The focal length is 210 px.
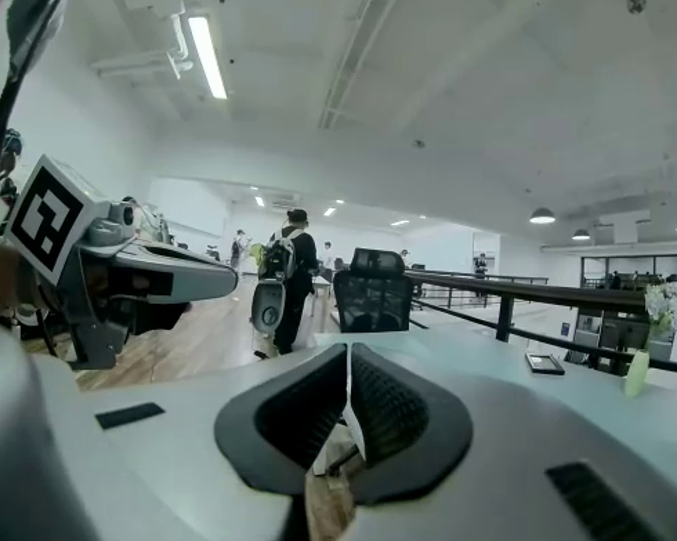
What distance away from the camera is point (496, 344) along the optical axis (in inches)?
29.05

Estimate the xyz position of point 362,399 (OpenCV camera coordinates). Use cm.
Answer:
(1.1, 6.6, 9.9)

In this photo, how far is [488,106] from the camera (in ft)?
6.58

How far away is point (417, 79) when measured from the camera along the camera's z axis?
6.404 feet

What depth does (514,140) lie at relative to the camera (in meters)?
2.39

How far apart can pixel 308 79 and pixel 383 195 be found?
218.1 cm

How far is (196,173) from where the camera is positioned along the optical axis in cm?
277.6

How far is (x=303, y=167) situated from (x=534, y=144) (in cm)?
401.6

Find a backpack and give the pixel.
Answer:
[289, 264]

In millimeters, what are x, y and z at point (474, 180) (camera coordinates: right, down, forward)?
(2746, -1771, 3472)

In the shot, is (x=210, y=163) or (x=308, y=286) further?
(x=210, y=163)

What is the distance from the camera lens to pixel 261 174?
118.61 inches

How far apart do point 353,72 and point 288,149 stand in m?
1.58

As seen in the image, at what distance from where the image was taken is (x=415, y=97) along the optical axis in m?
2.25

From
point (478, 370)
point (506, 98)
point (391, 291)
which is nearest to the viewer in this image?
point (478, 370)

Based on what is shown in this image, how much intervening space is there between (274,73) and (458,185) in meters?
3.69

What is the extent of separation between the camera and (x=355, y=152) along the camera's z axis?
10.554ft
